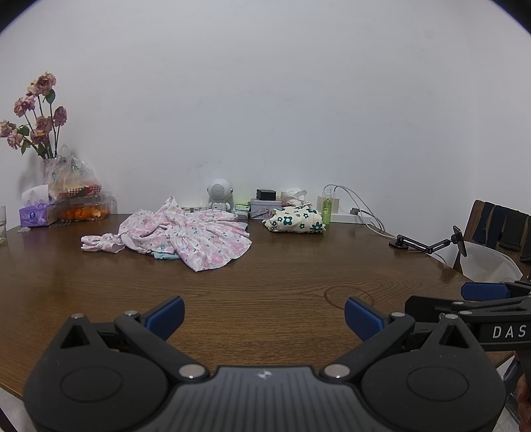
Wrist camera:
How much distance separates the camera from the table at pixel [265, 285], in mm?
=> 384 millimetres.
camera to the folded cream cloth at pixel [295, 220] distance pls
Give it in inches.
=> 25.8 inches.
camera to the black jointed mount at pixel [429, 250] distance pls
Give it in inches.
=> 23.1 inches.
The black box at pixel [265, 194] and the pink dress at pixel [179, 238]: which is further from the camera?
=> The black box.
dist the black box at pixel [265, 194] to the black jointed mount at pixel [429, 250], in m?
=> 0.551 metres.
